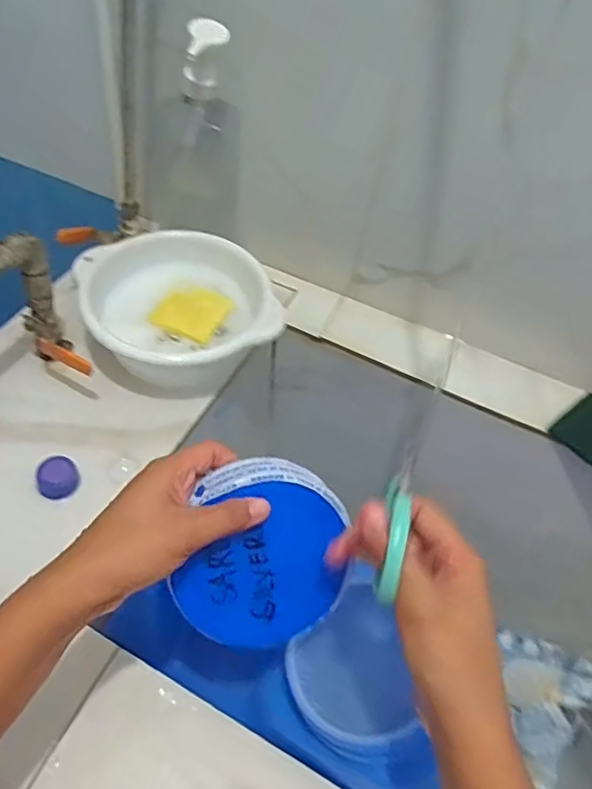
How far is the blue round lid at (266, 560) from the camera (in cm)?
38.3
